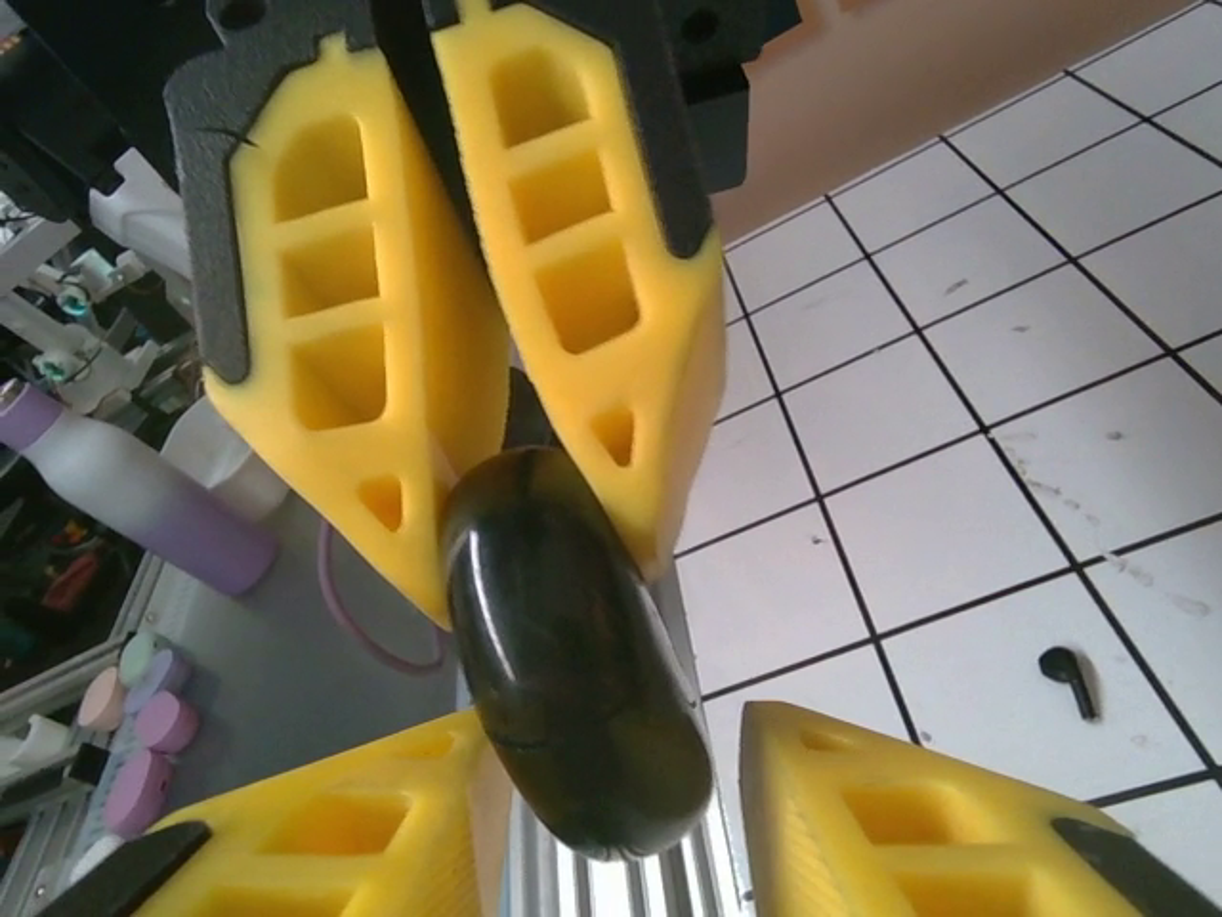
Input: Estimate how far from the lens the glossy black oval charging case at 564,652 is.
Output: 6.9 cm
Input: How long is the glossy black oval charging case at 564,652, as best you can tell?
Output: 4.3 cm
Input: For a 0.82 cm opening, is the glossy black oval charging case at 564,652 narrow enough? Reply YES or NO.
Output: NO
